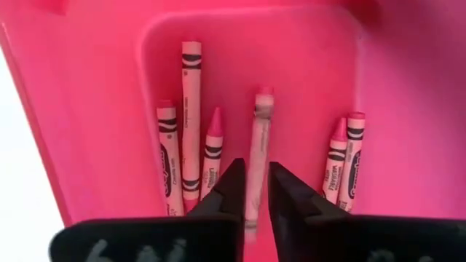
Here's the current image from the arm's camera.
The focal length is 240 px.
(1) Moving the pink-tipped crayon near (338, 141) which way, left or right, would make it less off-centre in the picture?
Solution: left
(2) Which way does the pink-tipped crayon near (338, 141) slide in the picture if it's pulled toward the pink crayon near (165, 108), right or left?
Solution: left
